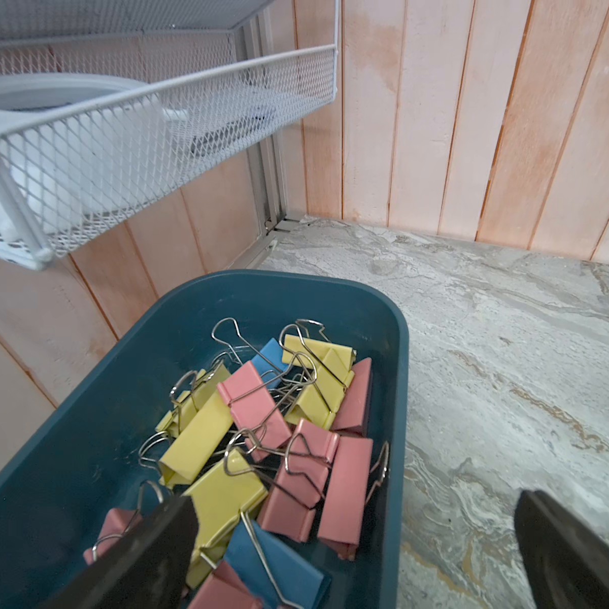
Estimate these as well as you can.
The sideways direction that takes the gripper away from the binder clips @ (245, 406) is right.
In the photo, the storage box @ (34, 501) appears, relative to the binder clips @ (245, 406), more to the left.
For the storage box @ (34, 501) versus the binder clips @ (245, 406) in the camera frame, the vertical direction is down.
